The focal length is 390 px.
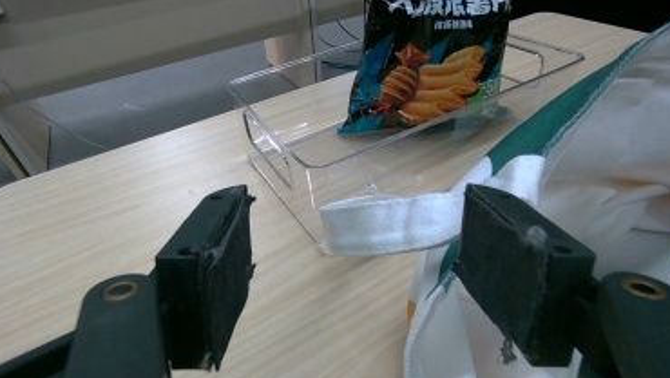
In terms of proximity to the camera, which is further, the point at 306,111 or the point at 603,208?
the point at 306,111

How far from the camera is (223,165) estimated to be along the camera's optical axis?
0.367m

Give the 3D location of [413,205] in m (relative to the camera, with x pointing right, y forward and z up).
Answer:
(0.033, 0.164, -0.007)

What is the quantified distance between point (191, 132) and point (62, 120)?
5.955ft

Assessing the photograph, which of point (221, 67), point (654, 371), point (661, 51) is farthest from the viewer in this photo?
point (221, 67)

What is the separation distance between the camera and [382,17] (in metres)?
0.302

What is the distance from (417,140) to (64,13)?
4.312 feet

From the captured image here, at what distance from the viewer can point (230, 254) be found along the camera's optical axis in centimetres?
7.9

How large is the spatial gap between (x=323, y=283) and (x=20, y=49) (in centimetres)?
141.1

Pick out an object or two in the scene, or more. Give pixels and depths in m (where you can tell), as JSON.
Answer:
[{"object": "white tote bag", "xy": [631, 149], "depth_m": 0.241}, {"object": "clear plastic tray", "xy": [305, 158]}]

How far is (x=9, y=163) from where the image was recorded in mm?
1320

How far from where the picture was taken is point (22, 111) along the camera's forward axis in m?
1.375

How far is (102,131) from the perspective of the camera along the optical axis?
5.625 feet

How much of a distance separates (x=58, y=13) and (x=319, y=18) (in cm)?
91.4

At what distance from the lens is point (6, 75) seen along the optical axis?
1183mm

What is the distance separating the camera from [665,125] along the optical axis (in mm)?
232

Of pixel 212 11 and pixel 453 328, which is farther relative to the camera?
pixel 212 11

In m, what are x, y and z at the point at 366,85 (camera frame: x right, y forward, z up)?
(0.027, 0.338, 0.089)
